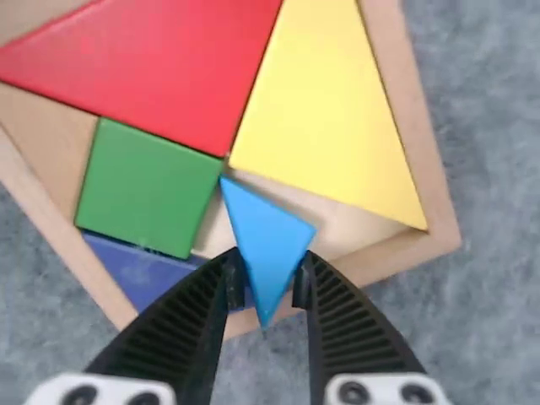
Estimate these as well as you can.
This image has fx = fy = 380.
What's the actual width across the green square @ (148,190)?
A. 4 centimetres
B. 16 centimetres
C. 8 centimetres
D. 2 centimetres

A.

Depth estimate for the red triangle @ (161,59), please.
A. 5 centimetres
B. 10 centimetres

B.

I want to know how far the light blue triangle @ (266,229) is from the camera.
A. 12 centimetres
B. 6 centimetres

A.

